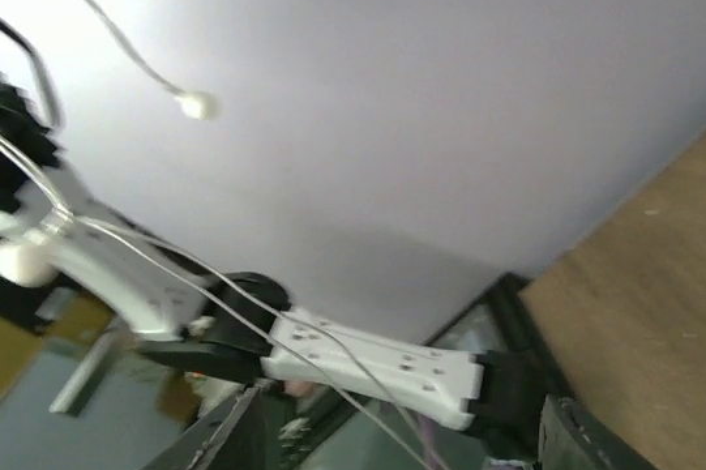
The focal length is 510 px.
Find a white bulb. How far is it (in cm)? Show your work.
Location: (199, 105)
Edges: (180, 105), (218, 105)
Span in pixels = 218 - 180 = 38 px
Real span ≈ 4.4 cm
Distance from the camera = focal length × real span / span in pixels = 510 × 4.4 / 38 = 59.1 cm
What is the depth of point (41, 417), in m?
2.917
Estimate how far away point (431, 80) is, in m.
0.645
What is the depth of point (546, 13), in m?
0.625
